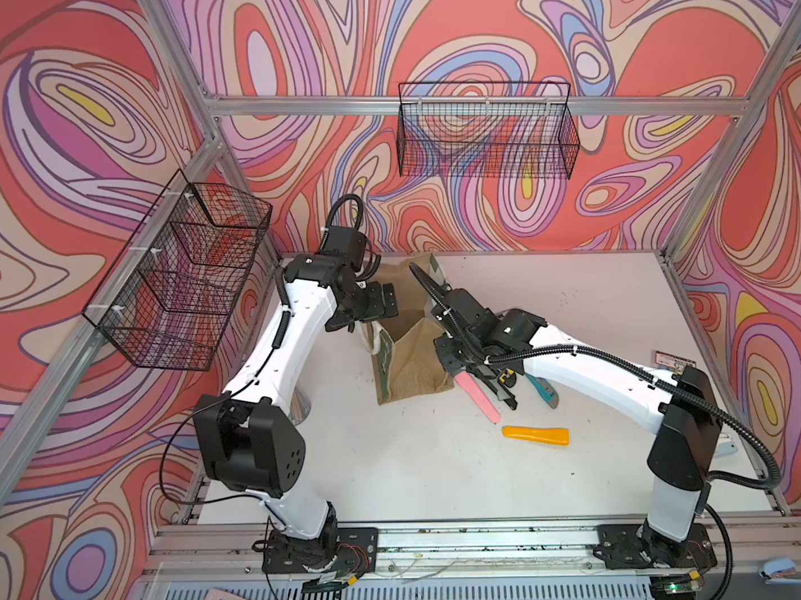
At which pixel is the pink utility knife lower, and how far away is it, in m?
(467, 381), 0.959 m
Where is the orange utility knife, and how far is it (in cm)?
(543, 436), 87.4 cm
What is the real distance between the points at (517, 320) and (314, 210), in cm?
77.2
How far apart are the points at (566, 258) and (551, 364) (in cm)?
77.0
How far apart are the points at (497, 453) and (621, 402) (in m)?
0.427
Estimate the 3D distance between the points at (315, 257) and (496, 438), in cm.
55.0
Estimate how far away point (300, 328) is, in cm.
50.9
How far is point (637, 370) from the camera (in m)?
0.489
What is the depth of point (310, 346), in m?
0.535
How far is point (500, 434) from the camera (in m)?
0.888
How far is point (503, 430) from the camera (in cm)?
88.6
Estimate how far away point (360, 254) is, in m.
0.685
